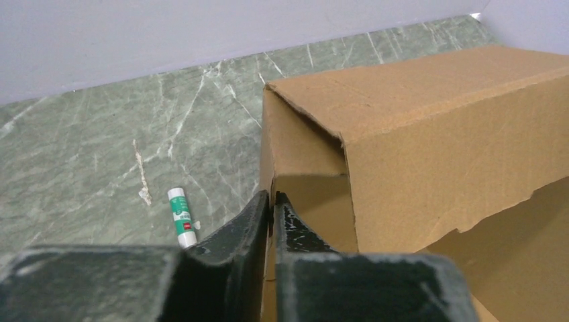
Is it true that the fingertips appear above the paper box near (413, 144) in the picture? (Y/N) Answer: N
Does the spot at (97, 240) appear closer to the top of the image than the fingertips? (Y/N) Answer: N
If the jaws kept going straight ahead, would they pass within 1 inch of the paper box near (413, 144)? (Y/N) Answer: N
